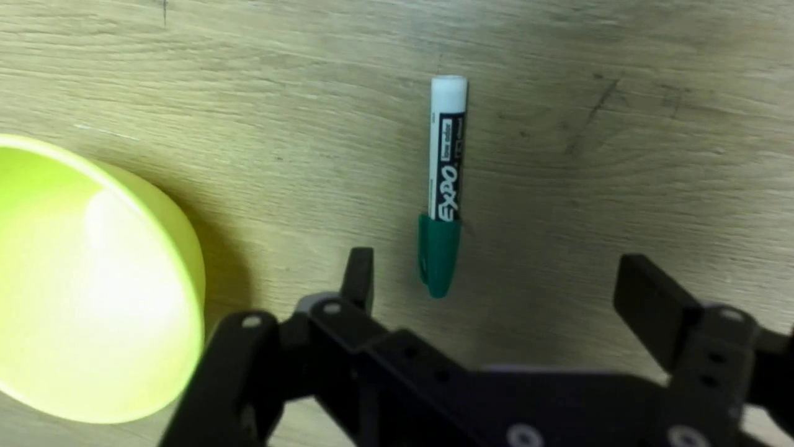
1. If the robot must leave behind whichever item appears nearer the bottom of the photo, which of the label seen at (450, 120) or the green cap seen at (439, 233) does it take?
the label
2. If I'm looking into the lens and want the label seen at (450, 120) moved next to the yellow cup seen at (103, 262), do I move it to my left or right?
right
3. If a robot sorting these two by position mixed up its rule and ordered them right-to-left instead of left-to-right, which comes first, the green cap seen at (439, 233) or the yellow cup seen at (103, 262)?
the green cap
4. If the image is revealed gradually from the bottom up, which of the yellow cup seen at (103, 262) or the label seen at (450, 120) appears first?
the yellow cup
